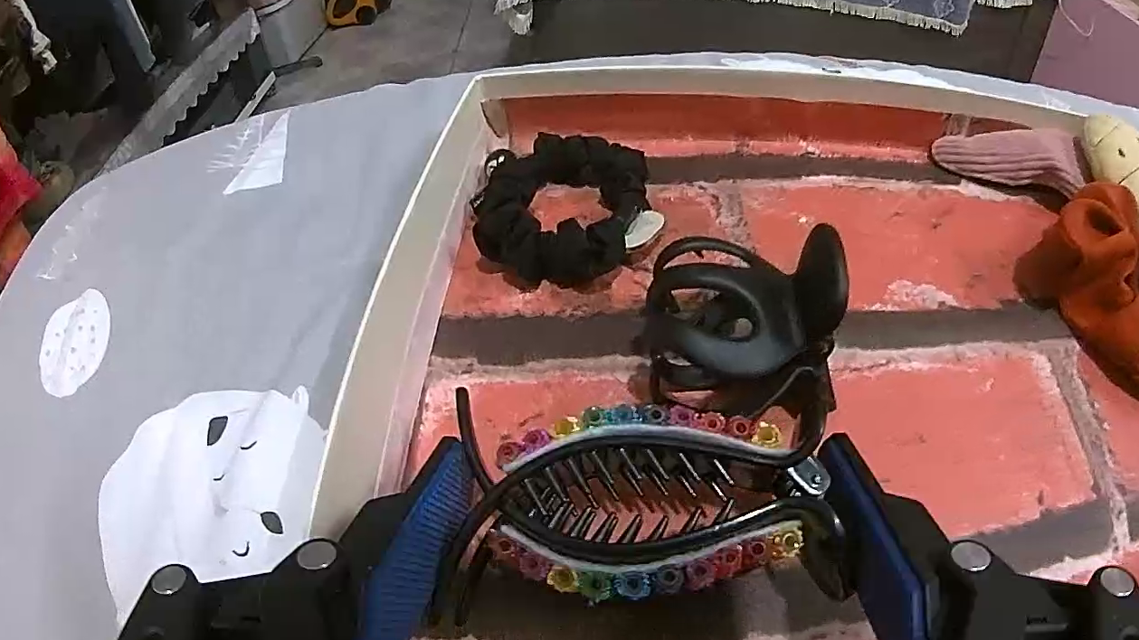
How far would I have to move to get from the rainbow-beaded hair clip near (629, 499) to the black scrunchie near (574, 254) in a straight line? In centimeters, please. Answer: Close to 8.2 centimeters.
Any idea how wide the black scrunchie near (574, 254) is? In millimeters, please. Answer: Roughly 57 millimeters.
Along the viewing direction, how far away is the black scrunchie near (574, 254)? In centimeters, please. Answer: I'd estimate 16.9 centimeters.
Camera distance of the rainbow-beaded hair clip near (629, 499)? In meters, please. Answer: Close to 0.112 meters.
